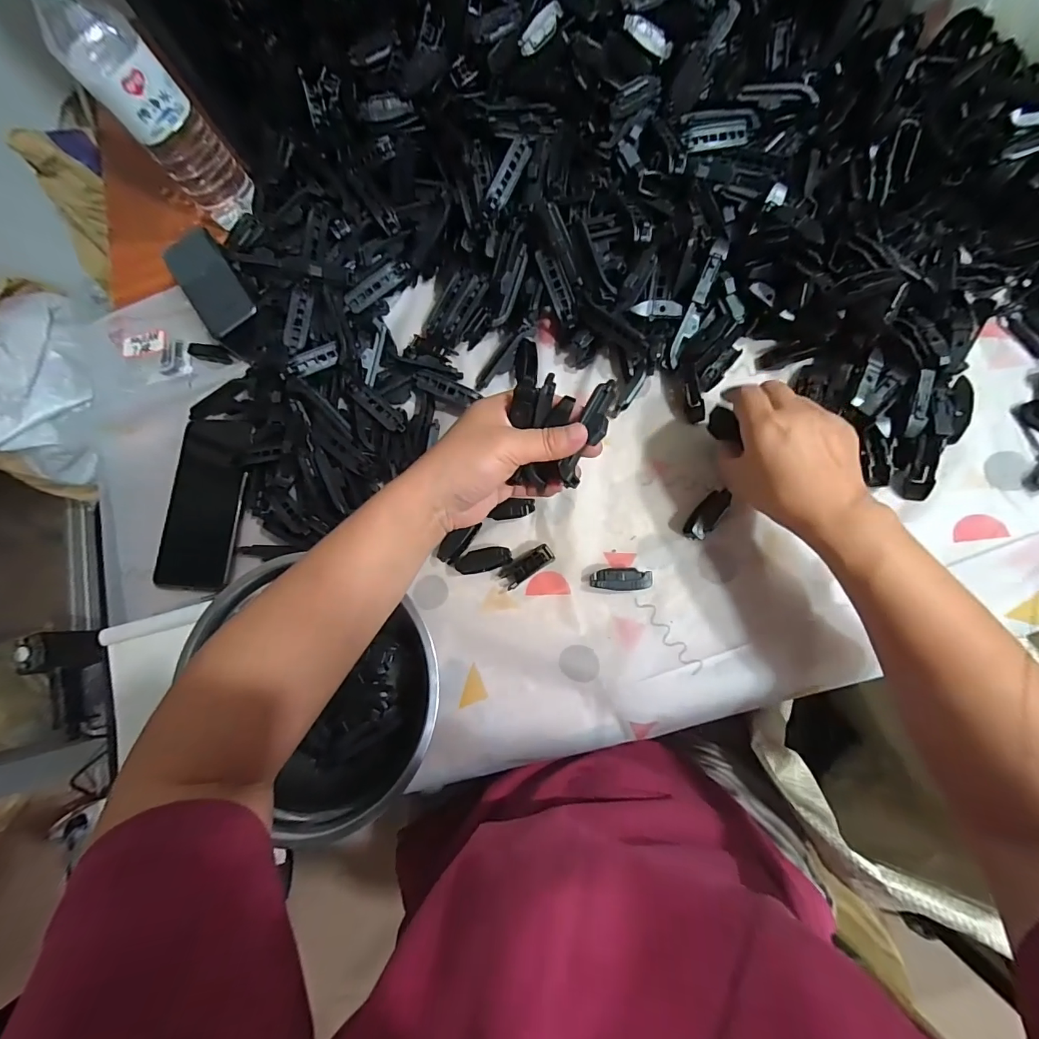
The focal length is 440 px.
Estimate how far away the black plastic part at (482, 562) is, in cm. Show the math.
Edge pixels: (453, 566), (511, 554)
Real span ≈ 5.3 cm
Apparent span = √((511 − 453)² + (566 − 554)²) = 59 px
Distance = focal length × real span / apparent span = 440 × 5.3 / 59 = 39.5 cm
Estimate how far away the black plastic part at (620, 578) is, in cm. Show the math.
Edge pixels: (589, 579), (652, 579)
Real span ≈ 5.3 cm
Apparent span = 652 − 589 = 63 px
Distance = focal length × real span / apparent span = 440 × 5.3 / 63 = 37.0 cm
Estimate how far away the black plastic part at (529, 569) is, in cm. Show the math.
Edge pixels: (504, 586), (551, 551)
Real span ≈ 5.1 cm
Apparent span = √((551 − 504)² + (586 − 551)²) = 59 px
Distance = focal length × real span / apparent span = 440 × 5.1 / 59 = 38.0 cm
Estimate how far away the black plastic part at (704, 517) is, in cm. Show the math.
Edge pixels: (727, 489), (688, 538)
Real span ≈ 5.3 cm
Apparent span = √((727 − 688)² + (538 − 489)²) = 63 px
Distance = focal length × real span / apparent span = 440 × 5.3 / 63 = 37.0 cm
